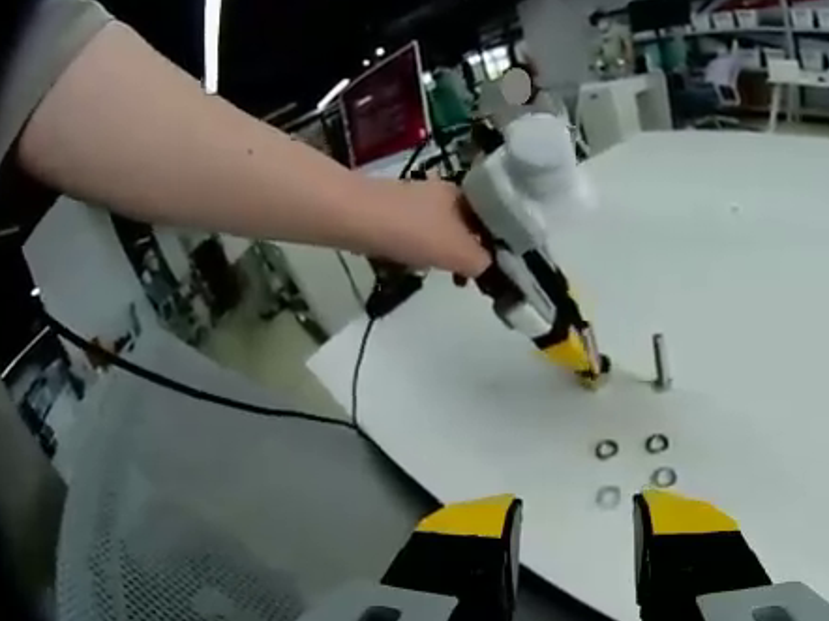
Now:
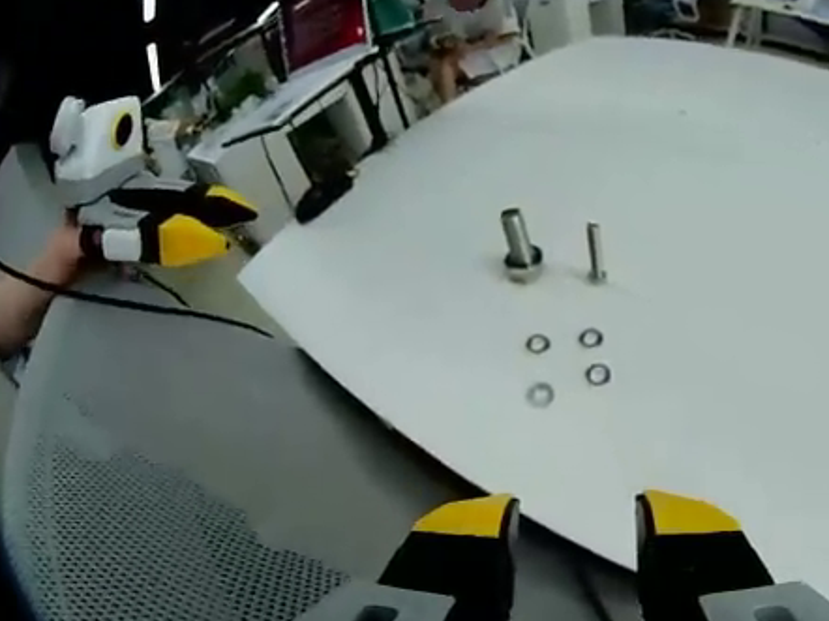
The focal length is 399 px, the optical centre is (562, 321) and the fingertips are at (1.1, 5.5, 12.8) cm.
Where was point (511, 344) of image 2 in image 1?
[578, 449]
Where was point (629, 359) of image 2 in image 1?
[693, 461]
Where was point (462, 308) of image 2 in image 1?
[531, 414]
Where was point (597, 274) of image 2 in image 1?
[662, 382]
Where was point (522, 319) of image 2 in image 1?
[589, 425]
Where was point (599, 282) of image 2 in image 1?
[664, 389]
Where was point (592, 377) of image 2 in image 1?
[658, 479]
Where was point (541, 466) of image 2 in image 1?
[606, 563]
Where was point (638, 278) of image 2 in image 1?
[701, 383]
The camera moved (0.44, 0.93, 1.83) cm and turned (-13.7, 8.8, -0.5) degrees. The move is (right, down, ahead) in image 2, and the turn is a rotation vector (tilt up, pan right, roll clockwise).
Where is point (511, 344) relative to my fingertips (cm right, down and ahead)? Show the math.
Match in image 1: (578, 449)
Lens distortion: small
Without the rotation = (578, 449) rotated by (13.7, -8.8, 0.5) degrees = (516, 350)
Shift in y = 350 − 344 = 6 px, too small to triangulate
Estimated depth ≈ 31.4 cm
Right of the camera = (x − centre x) × depth ÷ focal length = (511 − 562) × 31.4 ÷ 399 = -4.0 cm
Down from the camera = (y − centre y) × depth ÷ focal length = (344 − 321) × 31.4 ÷ 399 = 1.8 cm
Offset = (right, down, depth) − fingertips = (-4.0, 1.8, 31.4) − (1.1, 5.5, 12.8) = (-5.1, -3.7, 18.6) cm
If I closed now, would that point be between the fingertips? no
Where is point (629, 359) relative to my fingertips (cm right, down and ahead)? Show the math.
Match in image 1: (693, 461)
Lens distortion: small
Without the rotation = (693, 461) rotated by (13.7, -8.8, 0.5) degrees = (622, 358)
Shift in x = 622 − 629 = -7 px, too small to triangulate
Estimated depth ≈ 29.0 cm
Right of the camera = (x − centre x) × depth ÷ focal length = (629 − 562) × 29.0 ÷ 399 = 4.9 cm
Down from the camera = (y − centre y) × depth ÷ focal length = (359 − 321) × 29.0 ÷ 399 = 2.8 cm
Offset = (right, down, depth) − fingertips = (4.9, 2.8, 29.0) − (1.1, 5.5, 12.8) = (3.8, -2.7, 16.2) cm
If I closed now, would that point be between the fingertips? no
